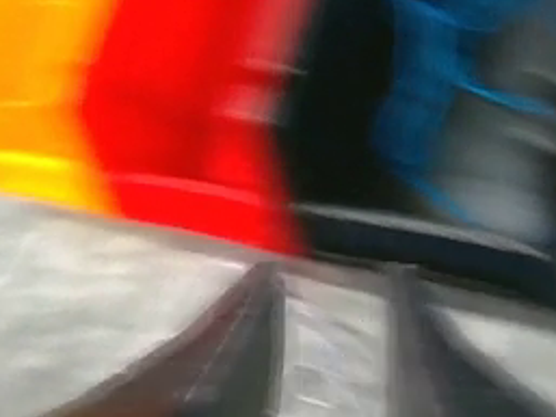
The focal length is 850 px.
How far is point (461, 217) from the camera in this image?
0.327 m

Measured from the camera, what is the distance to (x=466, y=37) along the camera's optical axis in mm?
341

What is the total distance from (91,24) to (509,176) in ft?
0.666

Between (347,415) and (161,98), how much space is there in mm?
186

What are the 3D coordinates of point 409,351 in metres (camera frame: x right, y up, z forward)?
(0.016, -0.017, 0.104)

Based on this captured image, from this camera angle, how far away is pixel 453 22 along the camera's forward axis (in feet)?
1.114

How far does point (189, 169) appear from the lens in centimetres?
42.9

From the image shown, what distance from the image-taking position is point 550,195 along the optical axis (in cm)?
24.5

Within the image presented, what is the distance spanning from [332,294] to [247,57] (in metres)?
0.138

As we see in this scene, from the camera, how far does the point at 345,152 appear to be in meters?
0.347

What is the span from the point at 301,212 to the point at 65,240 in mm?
199

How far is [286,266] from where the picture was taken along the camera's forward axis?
0.375 metres

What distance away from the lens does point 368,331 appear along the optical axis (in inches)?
13.36

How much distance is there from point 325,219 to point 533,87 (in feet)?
0.334

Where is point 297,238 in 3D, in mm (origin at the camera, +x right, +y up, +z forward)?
(8, -11, 329)

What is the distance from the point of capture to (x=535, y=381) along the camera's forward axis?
292mm

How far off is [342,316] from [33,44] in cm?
27.0

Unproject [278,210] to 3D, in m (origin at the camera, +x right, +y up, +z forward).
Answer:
(0.001, -0.001, 0.327)
